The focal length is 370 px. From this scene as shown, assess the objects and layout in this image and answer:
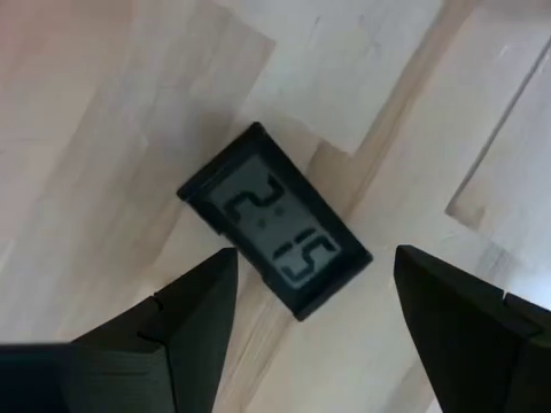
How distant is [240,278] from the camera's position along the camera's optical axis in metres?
0.14

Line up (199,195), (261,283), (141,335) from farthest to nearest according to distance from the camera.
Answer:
(261,283), (199,195), (141,335)

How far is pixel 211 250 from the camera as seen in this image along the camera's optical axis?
13.8cm

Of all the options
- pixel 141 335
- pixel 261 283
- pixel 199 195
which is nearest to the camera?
pixel 141 335

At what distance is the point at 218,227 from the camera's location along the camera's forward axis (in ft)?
0.40

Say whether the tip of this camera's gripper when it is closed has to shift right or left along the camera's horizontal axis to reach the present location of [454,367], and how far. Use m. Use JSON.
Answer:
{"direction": "right", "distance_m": 0.022}

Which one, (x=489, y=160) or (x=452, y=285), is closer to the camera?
(x=452, y=285)

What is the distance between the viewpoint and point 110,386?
4.4 cm

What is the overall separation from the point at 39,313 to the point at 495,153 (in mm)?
180

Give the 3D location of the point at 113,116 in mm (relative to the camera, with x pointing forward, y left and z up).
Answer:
(126, 54, 30)

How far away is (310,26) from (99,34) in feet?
0.23

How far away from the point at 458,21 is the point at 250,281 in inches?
4.82

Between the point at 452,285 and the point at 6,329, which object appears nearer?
the point at 452,285

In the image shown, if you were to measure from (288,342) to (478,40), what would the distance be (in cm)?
13.5

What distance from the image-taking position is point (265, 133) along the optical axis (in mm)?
124

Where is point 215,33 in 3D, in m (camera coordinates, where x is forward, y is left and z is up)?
(0.124, 0.020, 0.058)

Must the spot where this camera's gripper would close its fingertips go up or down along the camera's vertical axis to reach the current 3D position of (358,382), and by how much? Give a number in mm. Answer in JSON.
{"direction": "down", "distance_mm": 56}

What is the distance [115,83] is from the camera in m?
0.12

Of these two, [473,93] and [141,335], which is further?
[473,93]

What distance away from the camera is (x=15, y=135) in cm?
12.4

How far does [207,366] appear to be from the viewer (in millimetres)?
79

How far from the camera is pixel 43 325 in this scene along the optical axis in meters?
0.14

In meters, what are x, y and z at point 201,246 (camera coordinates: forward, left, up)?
(0.137, 0.027, -0.014)

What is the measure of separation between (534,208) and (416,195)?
0.05 meters

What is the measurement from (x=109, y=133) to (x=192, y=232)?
4.3 cm

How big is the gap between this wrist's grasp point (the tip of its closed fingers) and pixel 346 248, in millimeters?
21

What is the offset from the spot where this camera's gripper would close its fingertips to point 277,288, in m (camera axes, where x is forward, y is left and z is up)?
(0.019, 0.014, -0.010)
